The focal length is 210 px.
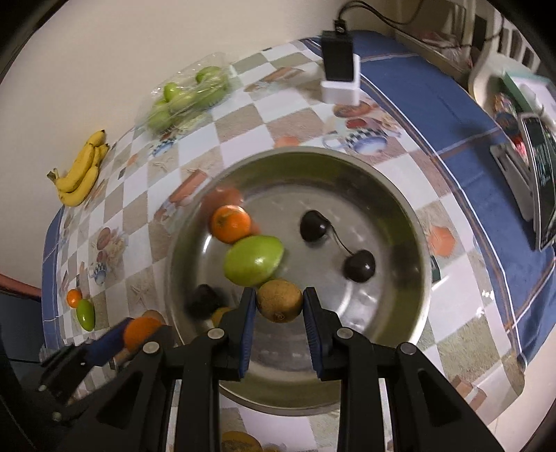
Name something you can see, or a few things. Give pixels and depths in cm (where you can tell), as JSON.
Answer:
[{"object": "white block", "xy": [342, 87], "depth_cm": 20.7}, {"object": "plain cream wall", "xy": [104, 52]}, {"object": "black box", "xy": [336, 57]}, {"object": "table", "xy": [434, 115], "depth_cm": 19.3}]

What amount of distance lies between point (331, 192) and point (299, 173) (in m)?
0.037

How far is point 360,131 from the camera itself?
0.213 m

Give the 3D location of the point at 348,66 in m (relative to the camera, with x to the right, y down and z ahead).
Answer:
(0.085, -0.204, 0.181)

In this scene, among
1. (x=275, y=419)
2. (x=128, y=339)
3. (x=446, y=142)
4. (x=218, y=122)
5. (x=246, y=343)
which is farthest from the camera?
(x=218, y=122)

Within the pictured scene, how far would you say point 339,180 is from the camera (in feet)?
0.619

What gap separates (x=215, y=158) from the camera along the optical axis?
0.840 feet

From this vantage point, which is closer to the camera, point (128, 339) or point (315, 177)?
point (128, 339)

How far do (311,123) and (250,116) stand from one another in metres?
0.090

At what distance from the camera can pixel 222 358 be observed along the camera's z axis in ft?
0.225

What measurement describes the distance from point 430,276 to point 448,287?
50mm

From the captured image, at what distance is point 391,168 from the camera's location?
191 millimetres

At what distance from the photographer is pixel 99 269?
0.273 metres

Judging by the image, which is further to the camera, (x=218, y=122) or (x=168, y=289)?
(x=218, y=122)

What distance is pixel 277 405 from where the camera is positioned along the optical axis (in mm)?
132

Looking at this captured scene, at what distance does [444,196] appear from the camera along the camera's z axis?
16.7 cm

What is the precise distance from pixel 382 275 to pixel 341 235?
5.2cm

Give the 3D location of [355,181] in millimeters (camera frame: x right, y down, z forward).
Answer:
(71, -52, 179)
